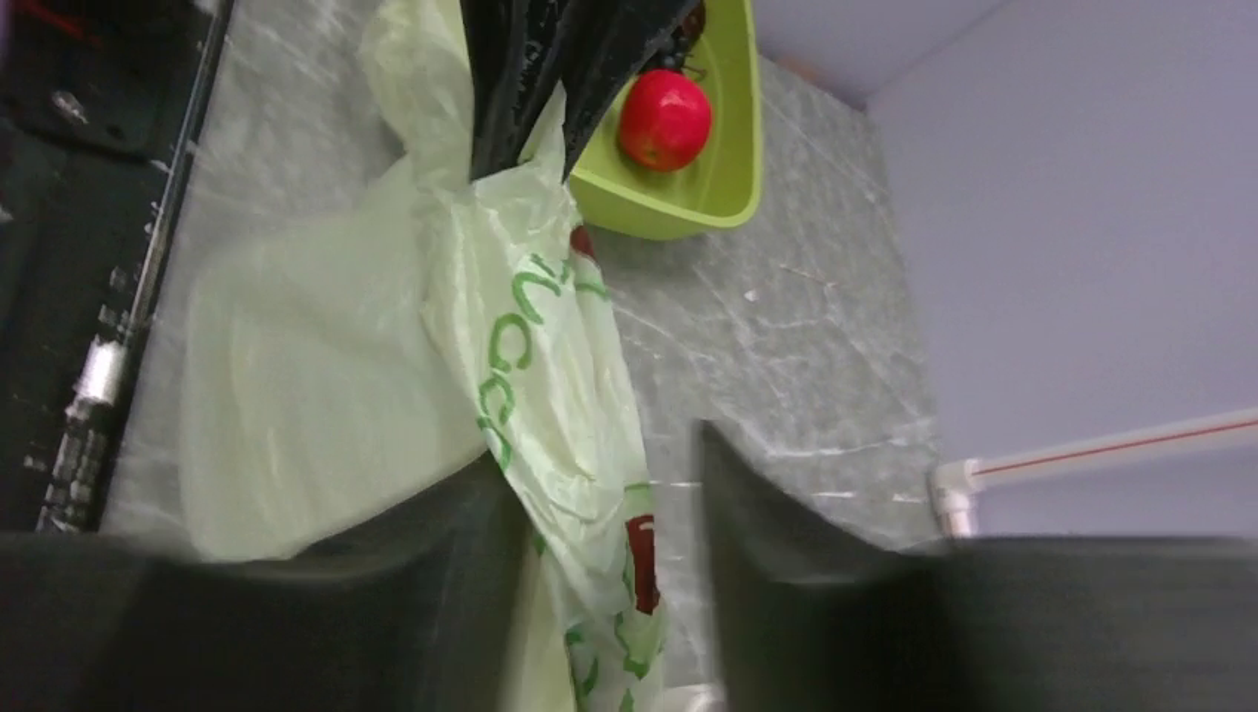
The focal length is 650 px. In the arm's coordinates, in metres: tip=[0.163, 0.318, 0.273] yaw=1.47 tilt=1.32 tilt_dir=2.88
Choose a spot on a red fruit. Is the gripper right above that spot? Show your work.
Red fruit: at (666, 114)
Where the gripper would land: (368, 544)
Gap right in the picture ≈ 0.159 m
Gap up in the picture ≈ 0.336 m
Picture right, in the arm's axes = (cos(yaw), sin(yaw)) = (cos(1.47), sin(1.47)) = (0.101, 0.995)
Picture up, in the arm's axes = (-sin(yaw), cos(yaw)) = (-0.995, 0.101)
Move = gap right × picture right + gap up × picture up = 0.159 × (0.101, 0.995) + 0.336 × (-0.995, 0.101) = (-0.318, 0.192) m
Goal = tip + move = (0.163, 0.318) + (-0.318, 0.192) = (-0.155, 0.510) m
Distance to move = √((-0.318)² + 0.192²) = 0.371 m
Lined up (within 0.02 m)? 0.371 ≥ 0.02, so no
